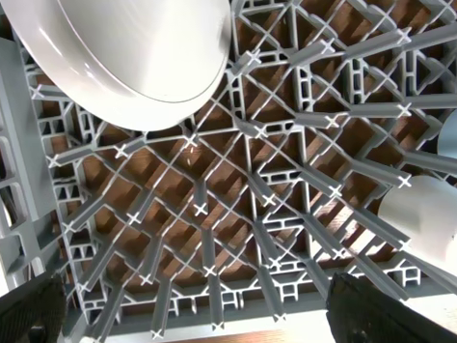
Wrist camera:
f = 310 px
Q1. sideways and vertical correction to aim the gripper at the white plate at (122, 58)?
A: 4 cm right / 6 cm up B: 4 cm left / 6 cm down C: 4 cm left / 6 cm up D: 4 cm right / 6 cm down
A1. C: 4 cm left / 6 cm up

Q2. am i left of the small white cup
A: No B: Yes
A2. B: Yes

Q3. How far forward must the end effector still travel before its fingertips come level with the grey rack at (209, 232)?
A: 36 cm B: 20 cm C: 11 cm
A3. B: 20 cm

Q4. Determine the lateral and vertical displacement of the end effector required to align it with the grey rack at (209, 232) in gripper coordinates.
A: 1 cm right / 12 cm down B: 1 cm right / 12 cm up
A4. A: 1 cm right / 12 cm down

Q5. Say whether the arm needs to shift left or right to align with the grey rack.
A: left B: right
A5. B: right

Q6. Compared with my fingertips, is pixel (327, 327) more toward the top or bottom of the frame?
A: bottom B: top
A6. A: bottom

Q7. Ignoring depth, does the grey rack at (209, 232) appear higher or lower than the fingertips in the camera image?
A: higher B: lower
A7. A: higher

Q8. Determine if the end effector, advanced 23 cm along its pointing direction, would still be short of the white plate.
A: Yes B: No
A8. B: No

